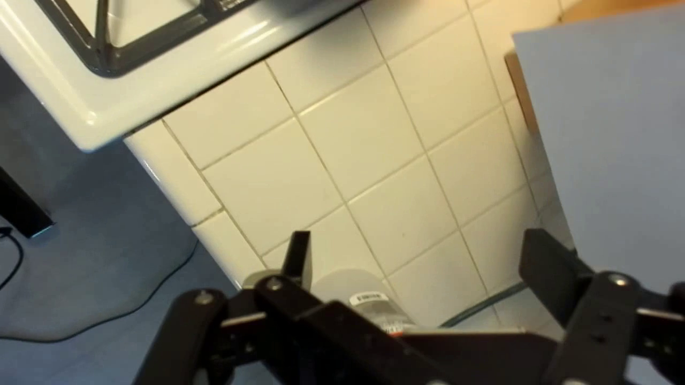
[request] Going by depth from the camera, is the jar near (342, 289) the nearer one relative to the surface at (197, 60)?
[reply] No
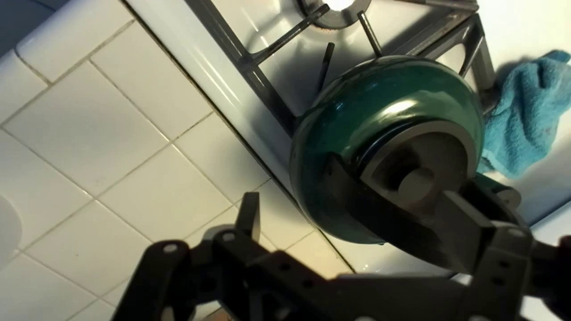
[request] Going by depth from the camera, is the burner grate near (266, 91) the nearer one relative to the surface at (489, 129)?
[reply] Yes
